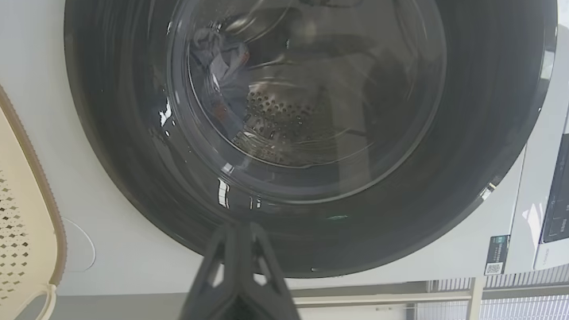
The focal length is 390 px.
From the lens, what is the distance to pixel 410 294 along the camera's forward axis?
1730 millimetres

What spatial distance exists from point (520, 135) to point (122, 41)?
0.408m

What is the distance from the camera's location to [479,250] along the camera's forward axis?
0.511 metres

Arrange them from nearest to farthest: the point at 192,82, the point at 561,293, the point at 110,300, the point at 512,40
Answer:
the point at 512,40 < the point at 192,82 < the point at 110,300 < the point at 561,293

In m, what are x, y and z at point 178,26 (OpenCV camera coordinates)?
(-0.116, -0.146, 0.429)

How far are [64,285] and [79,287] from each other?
0.088ft

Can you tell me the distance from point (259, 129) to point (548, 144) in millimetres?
326

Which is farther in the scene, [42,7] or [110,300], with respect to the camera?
[110,300]

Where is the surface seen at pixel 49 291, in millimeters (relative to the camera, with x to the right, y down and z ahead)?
(-278, 157, 423)

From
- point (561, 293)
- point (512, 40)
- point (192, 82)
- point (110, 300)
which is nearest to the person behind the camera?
point (512, 40)

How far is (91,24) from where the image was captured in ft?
1.240

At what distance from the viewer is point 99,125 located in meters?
0.418

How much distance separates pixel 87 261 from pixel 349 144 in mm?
420

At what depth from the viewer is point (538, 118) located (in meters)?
0.437

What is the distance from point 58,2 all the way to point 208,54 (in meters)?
0.166

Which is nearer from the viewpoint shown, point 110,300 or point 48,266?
point 48,266

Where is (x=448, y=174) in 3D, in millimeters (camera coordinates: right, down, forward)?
(177, 17, 435)

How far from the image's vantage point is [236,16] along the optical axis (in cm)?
43.7

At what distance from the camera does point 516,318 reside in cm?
169.2

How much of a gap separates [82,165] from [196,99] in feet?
0.571

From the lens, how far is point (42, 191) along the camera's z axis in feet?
1.481

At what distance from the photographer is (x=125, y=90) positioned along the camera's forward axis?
1.337ft
